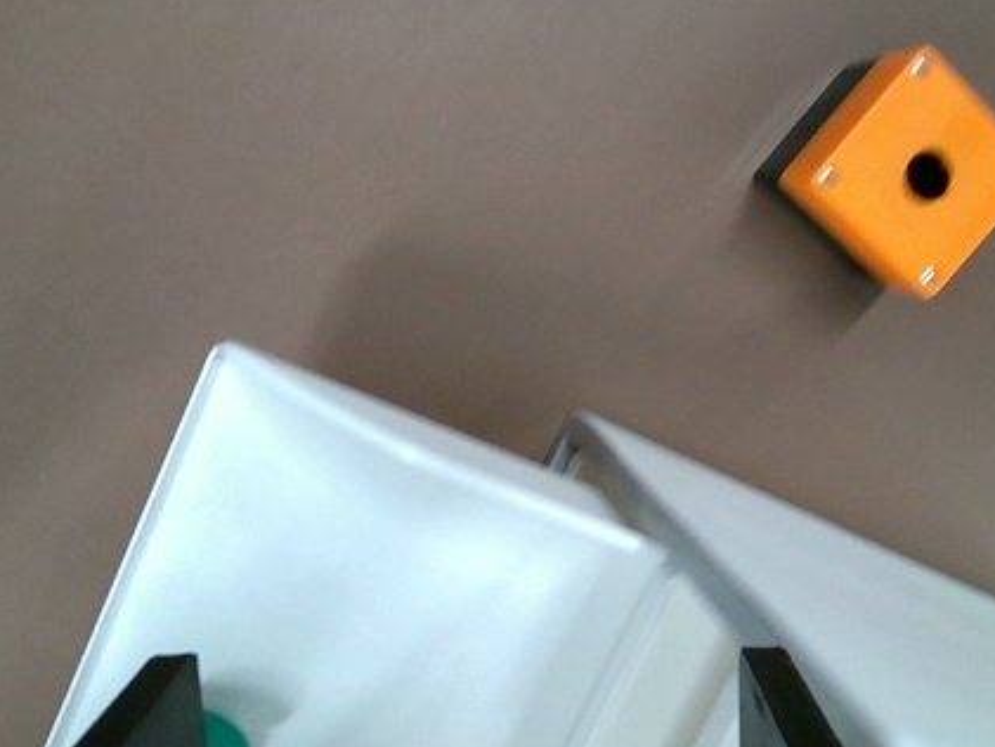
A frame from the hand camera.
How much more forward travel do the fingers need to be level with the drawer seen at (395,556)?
18.5 centimetres
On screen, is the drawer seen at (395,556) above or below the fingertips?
above
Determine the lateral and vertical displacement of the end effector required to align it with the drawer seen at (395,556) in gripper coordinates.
3.9 centimetres to the left; 4.8 centimetres down
